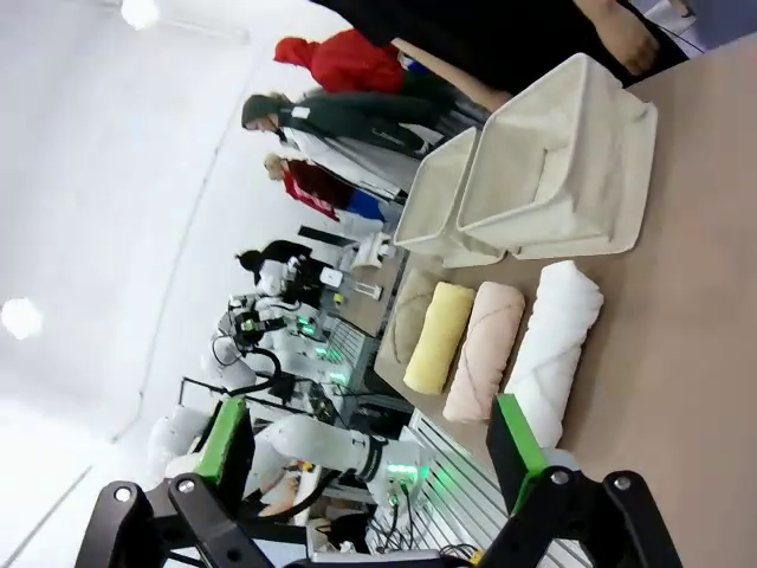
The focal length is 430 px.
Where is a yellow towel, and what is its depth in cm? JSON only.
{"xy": [447, 314], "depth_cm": 77.8}
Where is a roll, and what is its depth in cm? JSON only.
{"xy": [498, 307], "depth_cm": 61.1}
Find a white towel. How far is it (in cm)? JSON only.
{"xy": [569, 301], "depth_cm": 45.4}
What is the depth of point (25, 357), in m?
3.632
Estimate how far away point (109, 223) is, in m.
4.037
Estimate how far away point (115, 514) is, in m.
0.072
